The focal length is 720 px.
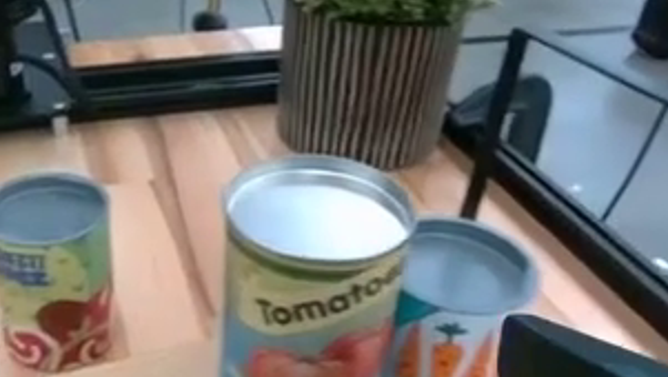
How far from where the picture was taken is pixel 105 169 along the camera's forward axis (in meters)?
0.519

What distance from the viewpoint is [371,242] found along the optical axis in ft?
0.803

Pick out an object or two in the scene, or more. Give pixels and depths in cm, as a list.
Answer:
- Tomato can [314, 307]: 23.9 cm

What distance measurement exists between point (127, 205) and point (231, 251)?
0.265 metres

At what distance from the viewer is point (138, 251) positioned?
445 millimetres

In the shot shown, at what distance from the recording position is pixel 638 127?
8.312 ft

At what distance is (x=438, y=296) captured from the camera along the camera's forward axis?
0.964 ft

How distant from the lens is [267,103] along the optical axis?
0.637 metres

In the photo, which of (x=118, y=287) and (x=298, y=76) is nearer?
(x=118, y=287)

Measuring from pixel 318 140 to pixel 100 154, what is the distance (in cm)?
16.7

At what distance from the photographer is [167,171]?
20.81 inches

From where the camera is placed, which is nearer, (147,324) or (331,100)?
(147,324)

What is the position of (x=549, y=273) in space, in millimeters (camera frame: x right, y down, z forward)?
(130, 54, 478)

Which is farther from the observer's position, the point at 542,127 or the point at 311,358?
the point at 542,127

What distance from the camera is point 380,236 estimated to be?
250 mm

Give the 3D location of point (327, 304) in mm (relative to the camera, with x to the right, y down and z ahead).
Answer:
(-3, 38, 239)

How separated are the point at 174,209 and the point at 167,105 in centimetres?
14.7

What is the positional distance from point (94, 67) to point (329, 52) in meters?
0.239
